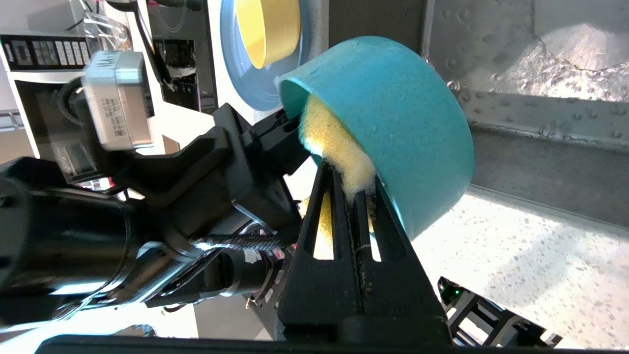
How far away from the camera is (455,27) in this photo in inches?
18.82

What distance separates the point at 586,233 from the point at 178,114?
782 millimetres

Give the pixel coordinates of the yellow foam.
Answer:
(336, 148)

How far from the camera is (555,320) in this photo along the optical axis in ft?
0.870

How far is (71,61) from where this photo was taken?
3.843ft

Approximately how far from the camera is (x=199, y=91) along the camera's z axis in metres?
0.656

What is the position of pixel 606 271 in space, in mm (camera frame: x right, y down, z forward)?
(212, 69, 231)

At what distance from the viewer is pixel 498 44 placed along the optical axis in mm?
442

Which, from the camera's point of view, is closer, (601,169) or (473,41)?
(601,169)

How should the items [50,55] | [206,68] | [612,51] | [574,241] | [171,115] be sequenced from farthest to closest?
[50,55], [171,115], [206,68], [612,51], [574,241]

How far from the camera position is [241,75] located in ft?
1.690

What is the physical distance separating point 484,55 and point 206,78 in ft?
1.604

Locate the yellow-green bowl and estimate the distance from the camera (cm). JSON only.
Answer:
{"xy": [267, 26], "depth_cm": 33.1}

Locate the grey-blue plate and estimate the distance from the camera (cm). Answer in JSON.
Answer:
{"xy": [236, 73], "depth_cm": 51.6}

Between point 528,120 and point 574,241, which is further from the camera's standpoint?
point 528,120

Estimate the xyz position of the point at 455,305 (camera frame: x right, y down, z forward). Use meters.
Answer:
(0.458, 0.423, 1.050)

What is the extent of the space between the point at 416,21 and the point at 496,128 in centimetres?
19.6

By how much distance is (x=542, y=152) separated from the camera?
376 millimetres

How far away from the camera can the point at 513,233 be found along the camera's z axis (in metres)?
0.273

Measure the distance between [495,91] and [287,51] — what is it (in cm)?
30.5
